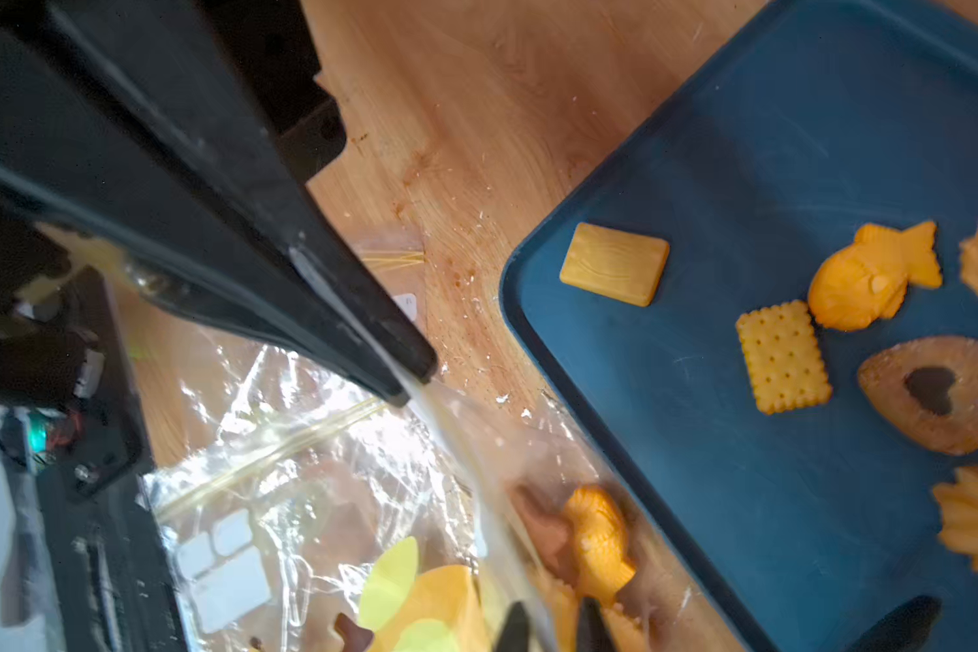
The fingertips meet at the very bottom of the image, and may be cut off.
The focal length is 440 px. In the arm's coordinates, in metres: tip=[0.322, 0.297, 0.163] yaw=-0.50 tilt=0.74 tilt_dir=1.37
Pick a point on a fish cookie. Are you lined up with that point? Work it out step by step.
Fish cookie: at (595, 534)
Going straight down, the gripper lands at: (625, 545)
Gap right in the image: about -0.015 m
Gap up in the image: about 0.004 m
Image right, in the arm's axes = (cos(yaw), sin(yaw)) = (cos(-0.50), sin(-0.50)) = (0.878, -0.479)
Image up, in the arm's axes = (-sin(yaw), cos(yaw)) = (0.479, 0.878)
Move = gap right * image right + gap up * image up = -0.015 * (0.878, -0.479) + 0.004 * (0.479, 0.878) = (-0.011, 0.011) m
New position = tip + move = (0.322, 0.297) + (-0.011, 0.011) = (0.311, 0.308) m
Distance to move = sqrt((-0.011)^2 + 0.011^2) = 0.016 m
Lined up (within 0.02 m)? 0.016 < 0.02, so yes
